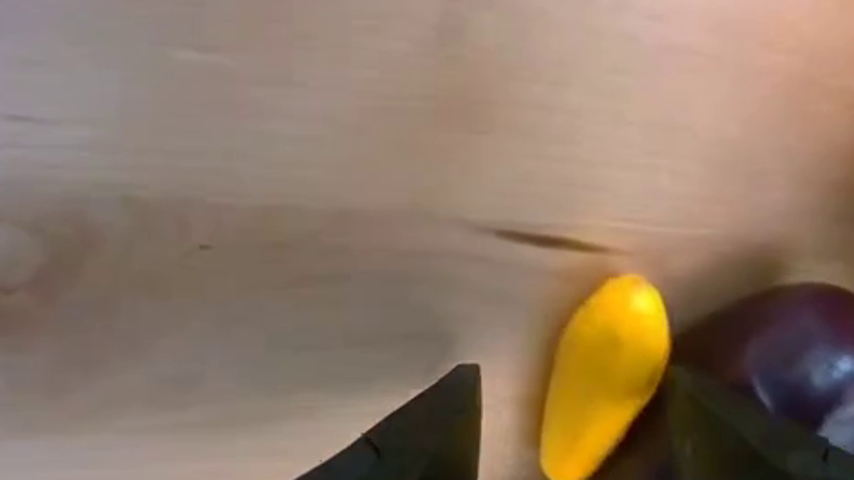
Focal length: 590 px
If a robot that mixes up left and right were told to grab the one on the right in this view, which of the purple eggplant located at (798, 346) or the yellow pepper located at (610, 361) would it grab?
the yellow pepper
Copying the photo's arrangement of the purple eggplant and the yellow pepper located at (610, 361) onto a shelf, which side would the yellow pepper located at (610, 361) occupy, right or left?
left
